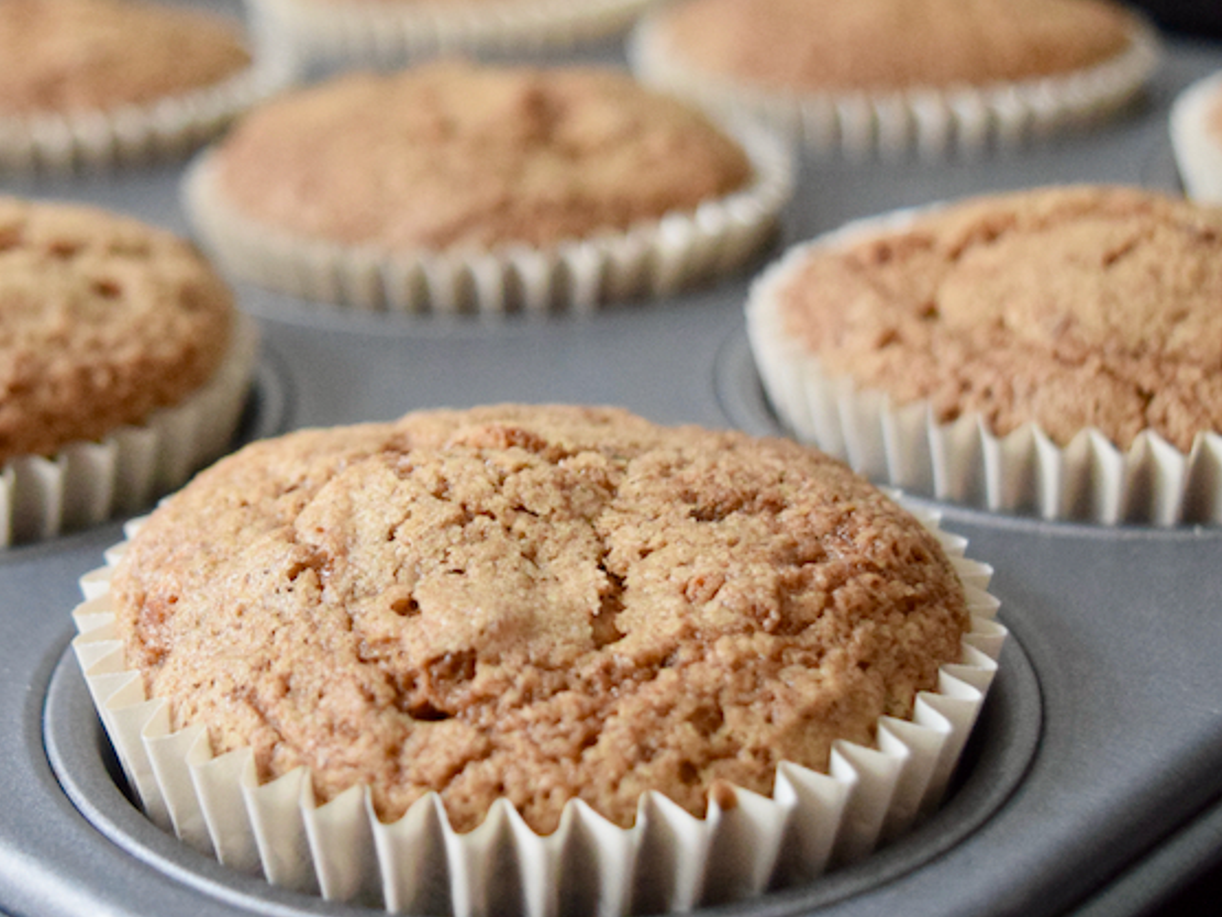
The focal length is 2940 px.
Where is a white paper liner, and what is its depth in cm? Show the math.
Location: (504, 834)
Endpoints: (141, 801), (943, 792)
Size in pixels = sqrt((943 - 141)**2 + (801 - 792)**2) = 802 px
Actual size ~ 5.9 cm
Distance = focal length * actual size / size in pixels = 2940 * 5.9 / 802 = 21.6 cm
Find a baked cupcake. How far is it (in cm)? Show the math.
Location: (535, 660)
Endpoints: (80, 652), (990, 667)
Size in pixels = sqrt((990 - 80)**2 + (667 - 652)**2) = 910 px
Actual size ~ 7.2 cm
Distance = focal length * actual size / size in pixels = 2940 * 7.2 / 910 = 23.3 cm
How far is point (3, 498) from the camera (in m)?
0.279
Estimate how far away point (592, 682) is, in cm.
22.8
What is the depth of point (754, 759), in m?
0.221
